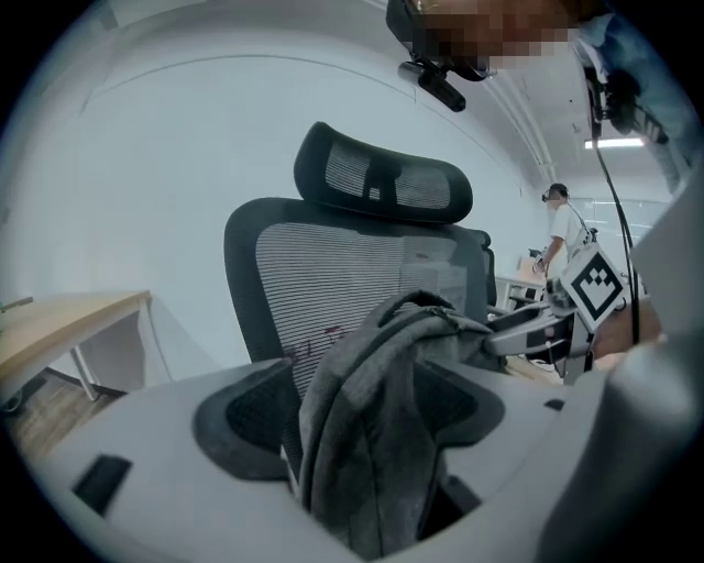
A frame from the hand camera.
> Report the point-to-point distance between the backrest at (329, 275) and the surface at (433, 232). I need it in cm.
around 23.8 centimeters
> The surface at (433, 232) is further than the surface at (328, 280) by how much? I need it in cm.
around 9.0 centimeters
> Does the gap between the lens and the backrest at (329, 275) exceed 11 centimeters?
yes
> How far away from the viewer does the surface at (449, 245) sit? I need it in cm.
around 33.1 centimeters
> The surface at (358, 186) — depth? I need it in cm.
around 24.8 centimeters
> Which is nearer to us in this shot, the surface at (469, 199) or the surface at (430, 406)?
the surface at (430, 406)
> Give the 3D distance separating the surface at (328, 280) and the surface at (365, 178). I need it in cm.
around 18.4 centimeters
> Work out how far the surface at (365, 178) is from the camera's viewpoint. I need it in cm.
around 25.4 centimeters
